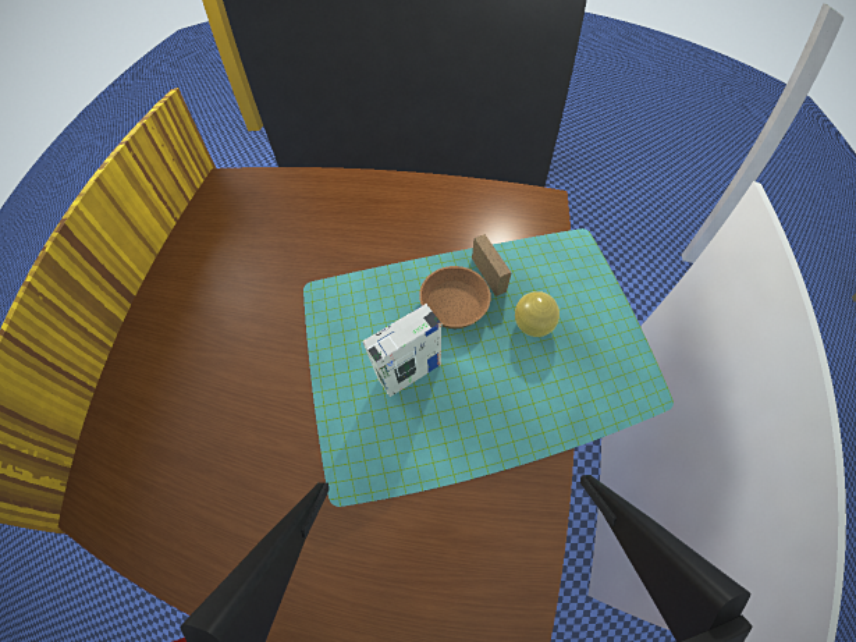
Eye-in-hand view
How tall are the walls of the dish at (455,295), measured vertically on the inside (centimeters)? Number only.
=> 2.0
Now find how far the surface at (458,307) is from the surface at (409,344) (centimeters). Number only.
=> 15.0
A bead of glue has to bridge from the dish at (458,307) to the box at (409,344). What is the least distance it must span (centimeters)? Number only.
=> 2.5
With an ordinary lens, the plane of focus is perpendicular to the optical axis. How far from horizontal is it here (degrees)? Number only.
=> 28
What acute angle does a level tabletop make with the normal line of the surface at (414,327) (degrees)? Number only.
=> 89
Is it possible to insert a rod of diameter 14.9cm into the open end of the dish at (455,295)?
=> No.
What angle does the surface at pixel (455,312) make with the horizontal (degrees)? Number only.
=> 0
